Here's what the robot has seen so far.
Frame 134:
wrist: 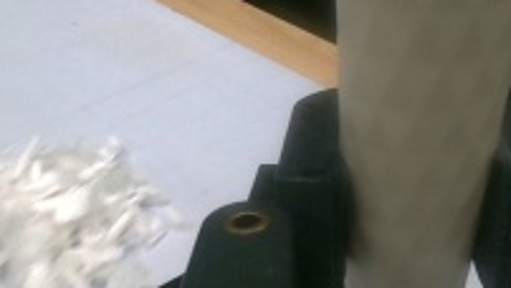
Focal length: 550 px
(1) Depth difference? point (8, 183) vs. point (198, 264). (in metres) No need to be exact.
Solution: 0.26 metres
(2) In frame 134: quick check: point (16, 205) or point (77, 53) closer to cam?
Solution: Point (16, 205)
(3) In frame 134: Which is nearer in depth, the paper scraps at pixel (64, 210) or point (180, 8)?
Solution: The paper scraps at pixel (64, 210)
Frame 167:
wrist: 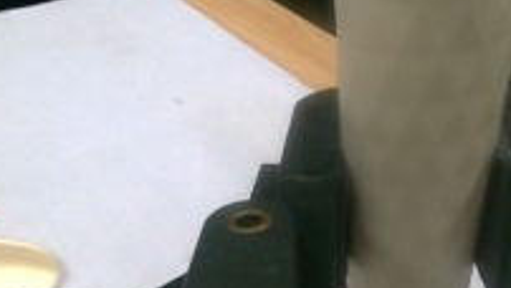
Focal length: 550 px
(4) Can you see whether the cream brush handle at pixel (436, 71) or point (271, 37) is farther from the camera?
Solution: Point (271, 37)
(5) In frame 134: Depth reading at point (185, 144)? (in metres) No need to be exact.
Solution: 0.38 metres
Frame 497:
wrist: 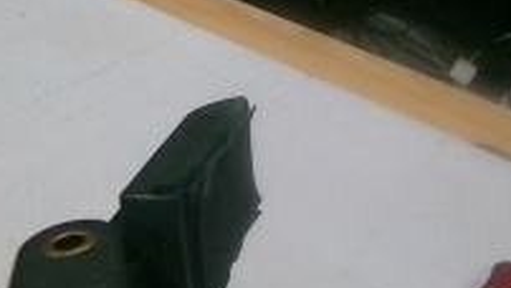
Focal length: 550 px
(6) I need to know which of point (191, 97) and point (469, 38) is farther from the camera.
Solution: Point (469, 38)
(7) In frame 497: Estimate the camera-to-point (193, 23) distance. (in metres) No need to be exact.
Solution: 0.53 metres
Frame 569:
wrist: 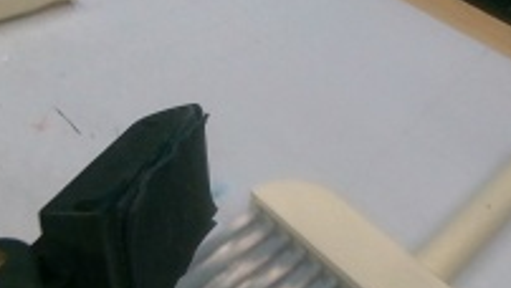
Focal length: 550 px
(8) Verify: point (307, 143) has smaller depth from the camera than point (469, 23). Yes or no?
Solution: Yes
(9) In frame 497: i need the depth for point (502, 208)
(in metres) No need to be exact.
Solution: 0.33 metres
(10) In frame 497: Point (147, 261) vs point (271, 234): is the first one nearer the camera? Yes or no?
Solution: Yes
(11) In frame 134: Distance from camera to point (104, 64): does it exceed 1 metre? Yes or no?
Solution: No
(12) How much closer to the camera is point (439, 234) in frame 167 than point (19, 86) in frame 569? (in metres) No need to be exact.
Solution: 0.24 metres
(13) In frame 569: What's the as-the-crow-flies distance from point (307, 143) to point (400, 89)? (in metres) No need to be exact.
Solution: 0.09 metres
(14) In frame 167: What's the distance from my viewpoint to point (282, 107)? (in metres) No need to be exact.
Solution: 0.37 metres
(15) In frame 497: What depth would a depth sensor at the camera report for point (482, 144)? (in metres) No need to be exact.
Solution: 0.40 metres
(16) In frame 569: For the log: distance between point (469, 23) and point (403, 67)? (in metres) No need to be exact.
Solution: 0.15 metres
